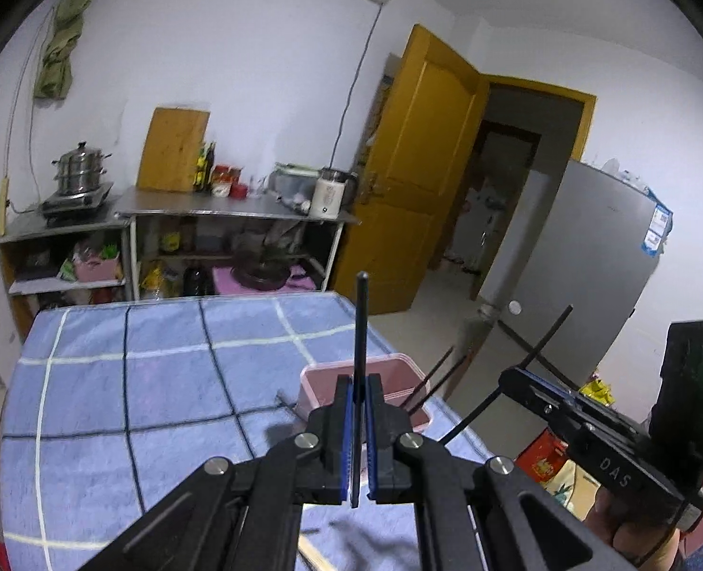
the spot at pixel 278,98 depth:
53.1 inches
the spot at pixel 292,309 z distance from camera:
25.2 inches
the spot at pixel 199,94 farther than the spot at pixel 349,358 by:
22.3 inches
